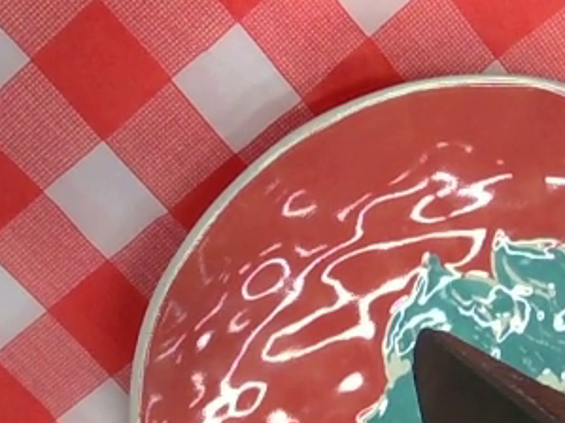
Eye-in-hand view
What distance is the plate @ 350,287 from the camera at, in cm?
Answer:
25 cm.
What's the spatial distance between the spot at pixel 348,354 and the spot at pixel 460,80, in cm?
Answer:
10 cm.
How far off is the spot at pixel 513,272 from whoever took this picture, in cm?
Answer:
26 cm.
Compute the depth of the spot at pixel 460,80 in camera coordinates. (in cm)
Answer:
23 cm.
Could you estimate how far the spot at pixel 511,218 is from the camera, in cm?
Answer:
26 cm.
What's the depth to the spot at pixel 201,12, in cm?
Answer:
23 cm.
